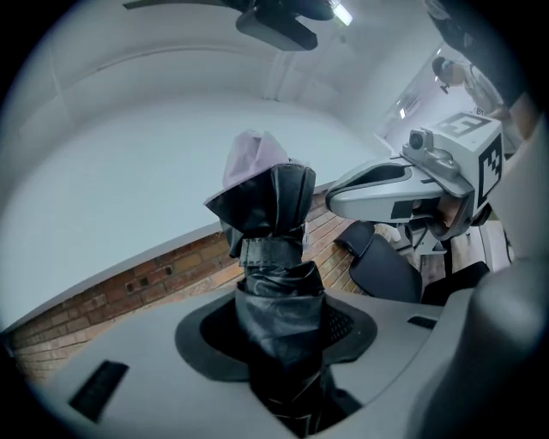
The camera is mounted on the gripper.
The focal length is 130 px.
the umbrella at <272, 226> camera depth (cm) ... 9
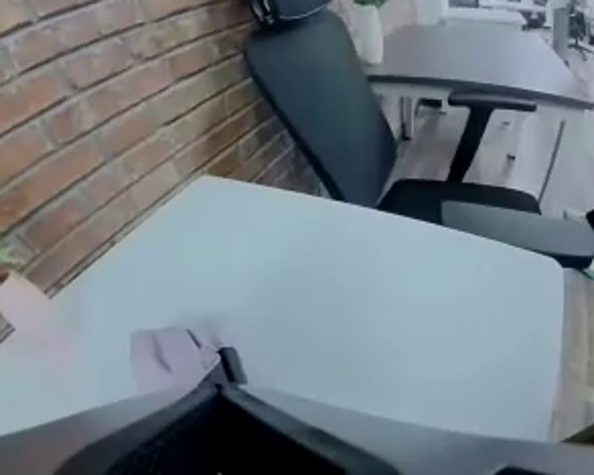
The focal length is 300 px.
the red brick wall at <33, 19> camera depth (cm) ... 26
